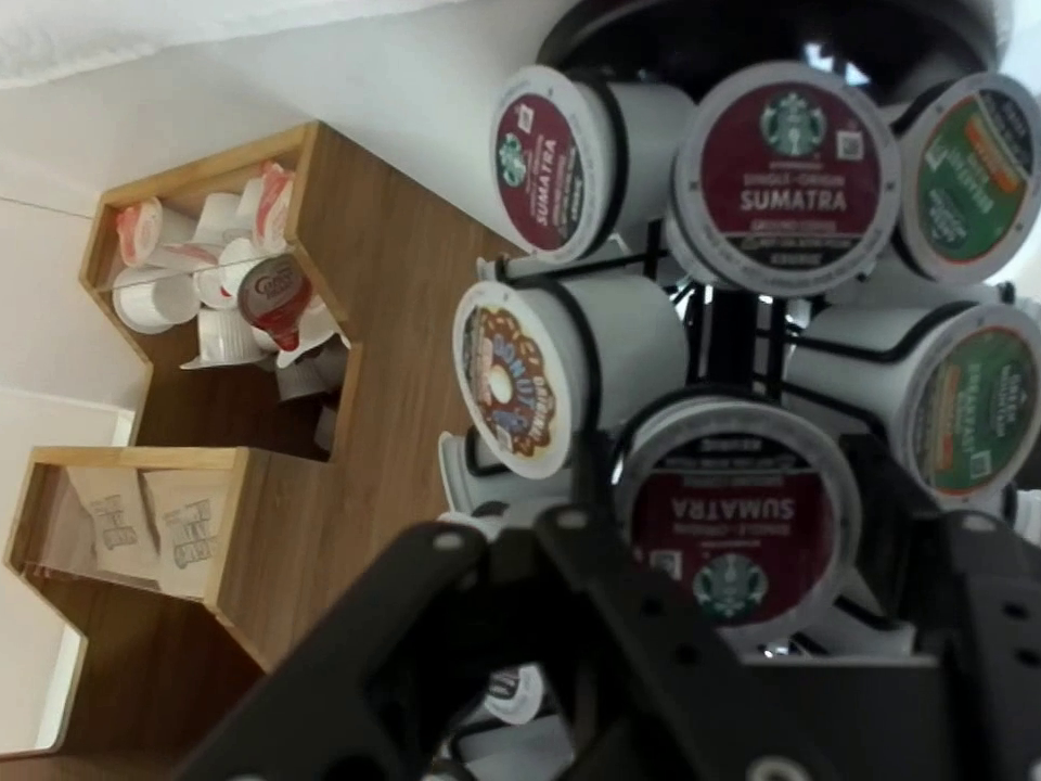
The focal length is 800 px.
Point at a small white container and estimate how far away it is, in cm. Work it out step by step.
Pixel: (558, 144)
Edges: (570, 260), (597, 84)
Size in the image = √((597 - 570)² + (260 - 84)²) = 178 px
Actual size ≈ 3.9 cm
Distance from the camera = focal length × actual size / size in the image = 800 × 3.9 / 178 = 17.5 cm
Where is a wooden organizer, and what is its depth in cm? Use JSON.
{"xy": [385, 242], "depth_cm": 34.9}
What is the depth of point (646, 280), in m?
0.184
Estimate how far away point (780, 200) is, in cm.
16.3
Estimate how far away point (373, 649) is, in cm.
9.3
